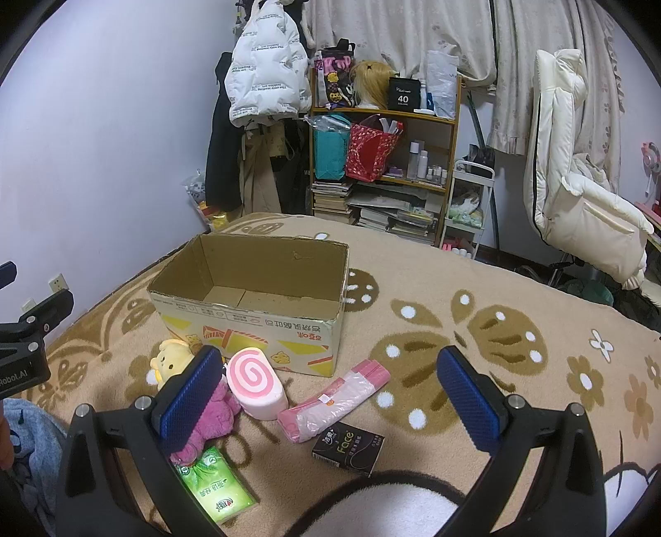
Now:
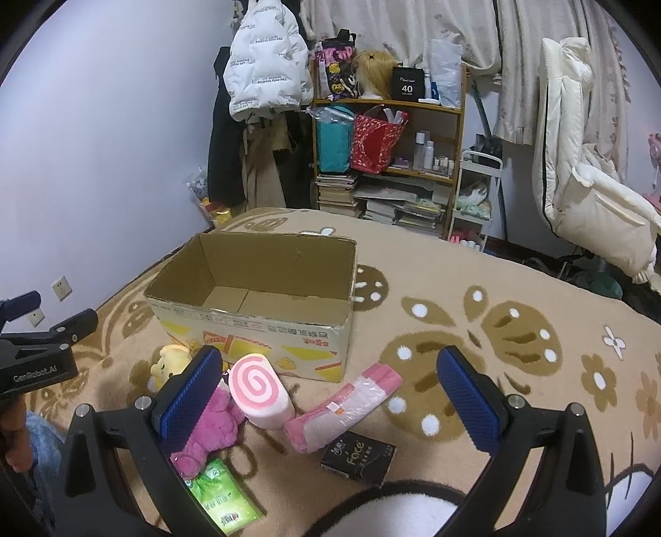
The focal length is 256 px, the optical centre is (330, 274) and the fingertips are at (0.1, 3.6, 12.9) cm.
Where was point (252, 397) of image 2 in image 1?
[248, 387]
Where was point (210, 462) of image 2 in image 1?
[206, 450]
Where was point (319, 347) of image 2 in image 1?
[312, 341]
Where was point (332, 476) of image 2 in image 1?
[323, 464]
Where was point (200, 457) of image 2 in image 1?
[198, 444]
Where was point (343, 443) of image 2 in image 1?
[333, 433]
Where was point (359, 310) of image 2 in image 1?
[350, 311]
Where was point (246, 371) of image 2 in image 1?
[243, 363]
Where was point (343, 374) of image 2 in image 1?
[334, 369]
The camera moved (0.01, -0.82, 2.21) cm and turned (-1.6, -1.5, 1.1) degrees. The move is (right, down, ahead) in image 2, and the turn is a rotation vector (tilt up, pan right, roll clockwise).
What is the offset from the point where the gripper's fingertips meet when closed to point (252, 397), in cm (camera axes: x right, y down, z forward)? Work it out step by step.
Match in image 1: (248, 387)
Lens distortion: too large to triangulate
Estimated depth ≈ 22.4 cm
Right of the camera ≈ -7.7 cm
Down from the camera ≈ 12.2 cm
From the fingertips = (right, down, depth) - fingertips = (-7.7, 12.2, 22.4) - (0.1, 3.6, 12.9) = (-7.8, 8.6, 9.5) cm
Between the fingers? no
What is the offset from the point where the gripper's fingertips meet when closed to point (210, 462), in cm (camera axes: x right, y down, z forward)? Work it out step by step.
Match in image 1: (206, 450)
Lens distortion: too large to triangulate
Estimated depth ≈ 18.0 cm
Right of the camera ≈ -11.9 cm
Down from the camera ≈ 18.7 cm
From the fingertips = (right, down, depth) - fingertips = (-11.9, 18.7, 18.0) - (0.1, 3.6, 12.9) = (-12.0, 15.1, 5.1) cm
Between the fingers? no
